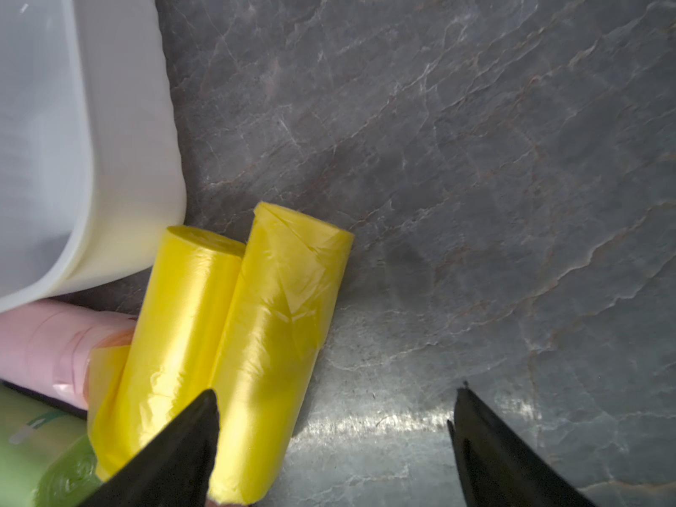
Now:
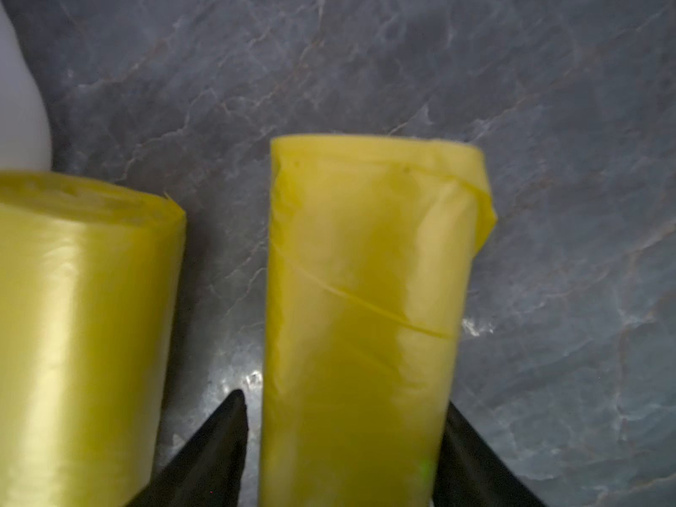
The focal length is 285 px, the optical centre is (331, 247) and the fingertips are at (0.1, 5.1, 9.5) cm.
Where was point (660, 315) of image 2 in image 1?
[557, 345]
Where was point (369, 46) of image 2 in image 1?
[359, 168]
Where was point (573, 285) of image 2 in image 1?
[489, 317]
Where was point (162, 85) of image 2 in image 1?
[250, 184]
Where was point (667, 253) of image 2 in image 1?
[555, 300]
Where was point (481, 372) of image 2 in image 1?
[428, 375]
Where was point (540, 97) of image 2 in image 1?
[458, 197]
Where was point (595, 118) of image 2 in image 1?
[494, 210]
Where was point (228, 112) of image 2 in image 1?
[282, 199]
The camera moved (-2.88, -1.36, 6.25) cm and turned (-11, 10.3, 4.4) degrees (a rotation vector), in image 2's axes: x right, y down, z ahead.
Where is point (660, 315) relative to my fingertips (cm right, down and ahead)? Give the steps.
Same point in image 1: (557, 345)
Lens distortion: small
With the camera's turn undone = (557, 345) rotated by (11, -10.3, -4.4) degrees = (481, 267)
Disparity in x = 481 - 660 = -179 px
Pixels from centre = 481 - 331 = 150 px
Depth = (focal length * move right - pixels from centre * move ahead) / disparity = (285 * (-2.88) - 150 * 6.25) / (-179) = (-820.8 - 937.5) / (-179) = -1758.3 / (-179) = 9.8 cm
Right of the camera ~ 11.4 cm
Down from the camera ~ 2.2 cm
From the fingertips = (right, down, depth) - fingertips = (11.4, 2.2, 9.8) - (0.1, 5.1, 9.5) = (11.3, -2.9, 0.3) cm
Between the fingers? no
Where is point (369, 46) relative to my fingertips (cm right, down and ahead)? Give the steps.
Same point in image 1: (359, 168)
Lens distortion: small
With the camera's turn undone = (359, 168) rotated by (11, -10.3, -4.4) degrees = (299, 105)
Disparity in x = 299 - 369 = -70 px
Pixels from centre = 299 - 331 = -32 px
Depth = (focal length * move right - pixels from centre * move ahead) / disparity = (285 * (-2.88) - (-32) * 6.25) / (-70) = (-820.8 - (-200)) / (-70) = -620.8 / (-70) = 8.9 cm
Right of the camera ~ 1.2 cm
Down from the camera ~ -5.8 cm
From the fingertips = (right, down, depth) - fingertips = (1.2, -5.8, 8.9) - (0.1, 5.1, 9.5) = (1.1, -10.9, -0.6) cm
Between the fingers? no
